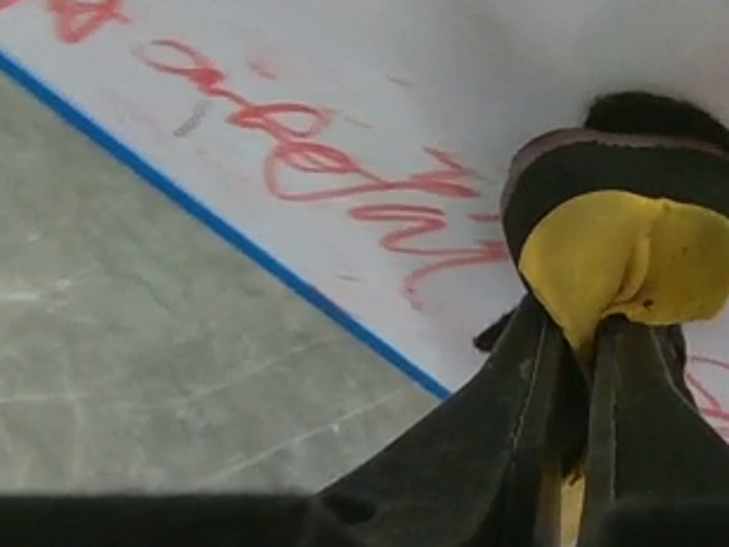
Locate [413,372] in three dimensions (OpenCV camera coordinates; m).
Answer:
(0.012, 0.024, 0.254)

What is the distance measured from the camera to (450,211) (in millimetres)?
183

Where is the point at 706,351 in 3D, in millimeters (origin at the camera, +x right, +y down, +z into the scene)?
(59, 14, 174)

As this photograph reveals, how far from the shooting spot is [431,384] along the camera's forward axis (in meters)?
0.253

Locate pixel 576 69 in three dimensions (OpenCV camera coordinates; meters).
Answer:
(0.028, -0.027, 0.132)

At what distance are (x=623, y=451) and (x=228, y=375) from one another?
171 millimetres

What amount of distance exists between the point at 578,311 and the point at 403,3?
0.050 metres

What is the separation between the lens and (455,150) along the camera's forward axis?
0.544 ft

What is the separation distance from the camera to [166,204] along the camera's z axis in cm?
22.8

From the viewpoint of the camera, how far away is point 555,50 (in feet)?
0.430

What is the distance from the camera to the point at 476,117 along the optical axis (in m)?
0.155

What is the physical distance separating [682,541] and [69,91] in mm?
189

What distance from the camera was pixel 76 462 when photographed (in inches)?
9.94

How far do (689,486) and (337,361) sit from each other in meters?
0.178

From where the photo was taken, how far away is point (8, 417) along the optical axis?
244mm

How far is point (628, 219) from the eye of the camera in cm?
12.0

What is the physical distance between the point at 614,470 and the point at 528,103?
74mm
